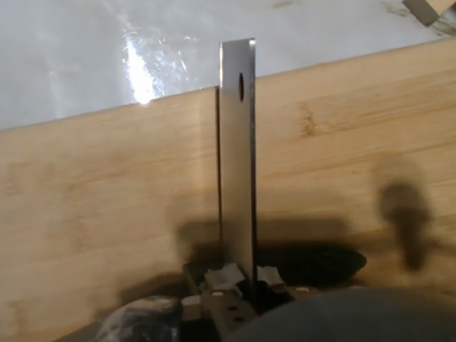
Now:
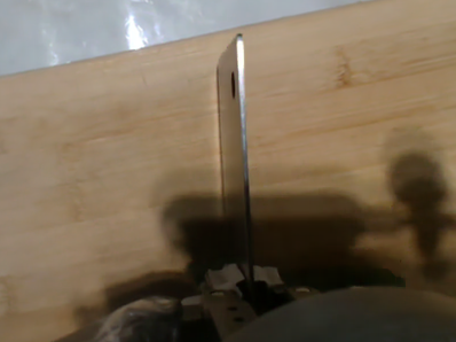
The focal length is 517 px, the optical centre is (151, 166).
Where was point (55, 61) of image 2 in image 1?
[62, 114]
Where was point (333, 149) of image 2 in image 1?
[301, 189]
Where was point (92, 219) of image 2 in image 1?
[92, 250]
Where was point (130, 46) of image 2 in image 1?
[125, 101]
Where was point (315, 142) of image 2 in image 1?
[285, 184]
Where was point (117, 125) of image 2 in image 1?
[114, 169]
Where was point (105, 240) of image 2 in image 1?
[104, 268]
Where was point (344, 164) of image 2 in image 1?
[310, 202]
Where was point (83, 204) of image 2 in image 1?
[84, 237]
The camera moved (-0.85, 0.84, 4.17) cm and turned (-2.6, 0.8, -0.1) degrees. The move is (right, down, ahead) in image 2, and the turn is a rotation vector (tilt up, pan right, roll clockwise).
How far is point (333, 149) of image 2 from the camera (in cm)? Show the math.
Match in image 1: (301, 189)
Lens distortion: small
Without the rotation = (301, 189) rotated by (2.6, -0.8, 0.1) degrees = (293, 166)
Disparity in x = 293 - 333 = -40 px
Pixels from centre = 293 - 151 = 142 px
Depth = (focal length * move right - pixels from centre * move ahead) / disparity = (517 * (-0.85) - 142 * 4.17) / (-40) = (-439.45 - 592.14) / (-40) = -1031.59 / (-40) = 25.8 cm
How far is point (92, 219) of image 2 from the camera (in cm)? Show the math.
Match in image 1: (92, 250)
Lens distortion: small
Without the rotation = (92, 250) rotated by (2.6, -0.8, 0.1) degrees = (85, 226)
Disparity in x = 85 - 92 = -7 px, too small to triangulate
Estimated depth: about 25.8 cm
